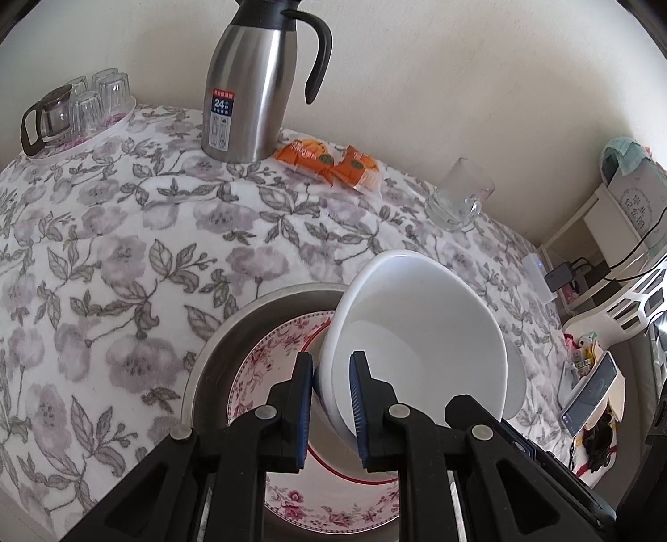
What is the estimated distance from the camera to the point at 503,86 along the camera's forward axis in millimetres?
366

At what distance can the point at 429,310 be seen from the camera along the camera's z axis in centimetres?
16.1

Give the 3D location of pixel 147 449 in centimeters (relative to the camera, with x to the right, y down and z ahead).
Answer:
(-15.8, 14.8, 15.4)

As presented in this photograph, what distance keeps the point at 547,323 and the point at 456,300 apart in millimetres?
478

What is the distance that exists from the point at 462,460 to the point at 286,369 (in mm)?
169

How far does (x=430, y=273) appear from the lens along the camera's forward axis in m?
0.146

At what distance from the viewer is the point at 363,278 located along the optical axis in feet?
0.389

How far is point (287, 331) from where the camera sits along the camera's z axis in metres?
0.208

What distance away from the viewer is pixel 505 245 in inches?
20.48

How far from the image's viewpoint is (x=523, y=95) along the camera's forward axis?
36.5cm

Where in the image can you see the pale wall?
[441, 94]

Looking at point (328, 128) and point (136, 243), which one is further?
point (328, 128)

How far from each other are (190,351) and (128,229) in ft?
0.567

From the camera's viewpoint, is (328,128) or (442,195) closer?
(442,195)

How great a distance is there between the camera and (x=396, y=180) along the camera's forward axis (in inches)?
19.30

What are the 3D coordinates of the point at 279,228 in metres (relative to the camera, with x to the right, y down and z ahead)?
(-0.066, -0.052, 0.330)
